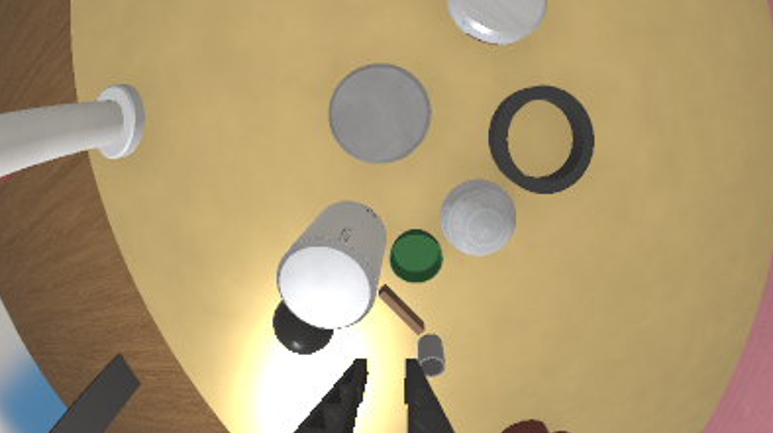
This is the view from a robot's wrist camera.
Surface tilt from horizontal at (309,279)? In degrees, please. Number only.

0

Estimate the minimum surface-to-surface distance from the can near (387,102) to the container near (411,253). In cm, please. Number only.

6.9

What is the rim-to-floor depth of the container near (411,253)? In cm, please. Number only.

2.0

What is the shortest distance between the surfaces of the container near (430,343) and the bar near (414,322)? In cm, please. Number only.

1.4

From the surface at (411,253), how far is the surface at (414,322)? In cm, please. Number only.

7.5

